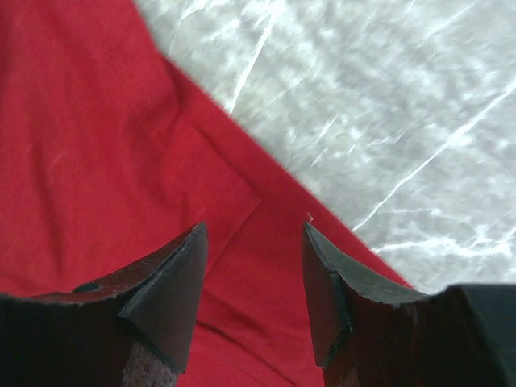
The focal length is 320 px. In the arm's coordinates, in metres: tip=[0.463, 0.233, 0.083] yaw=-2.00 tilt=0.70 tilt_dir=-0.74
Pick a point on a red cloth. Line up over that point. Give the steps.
Red cloth: pixel (118, 156)
Where the gripper would land: (234, 201)
Error right in the picture ~ -0.067 m
Error up in the picture ~ 0.030 m
Picture right, in the arm's axes = (cos(yaw), sin(yaw)) = (cos(-2.00), sin(-2.00)) = (-0.416, -0.909)
Picture up, in the arm's axes = (-sin(yaw), cos(yaw)) = (0.909, -0.416)
Move = error right * picture right + error up * picture up = -0.067 * (-0.416, -0.909) + 0.030 * (0.909, -0.416) = (0.055, 0.048) m
New position = tip + move = (0.463, 0.233) + (0.055, 0.048) = (0.518, 0.281) m
Length of the move = sqrt(0.055**2 + 0.048**2) = 0.073 m
Lined up before the move (within 0.02 m)? 0.073 >= 0.02, so no
